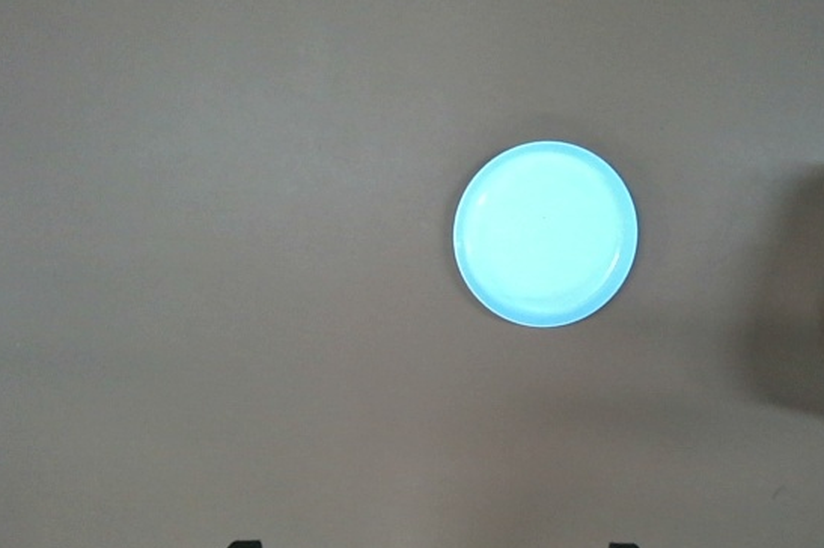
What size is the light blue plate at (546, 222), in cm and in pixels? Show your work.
Real size ≈ 18.5 cm
Edges: (545, 142), (545, 325)
Size in the image = 325 − 142 = 183 px
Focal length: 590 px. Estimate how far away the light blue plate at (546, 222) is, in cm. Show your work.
Distance = focal length × real size / size in the image = 590 × 18.5 / 183 = 59.6 cm
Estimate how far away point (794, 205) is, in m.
0.593
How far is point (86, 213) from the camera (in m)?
0.627
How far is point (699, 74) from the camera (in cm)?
57.0
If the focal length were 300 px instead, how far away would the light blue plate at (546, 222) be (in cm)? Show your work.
Distance = focal length × real size / size in the image = 300 × 18.5 / 183 = 30.3 cm
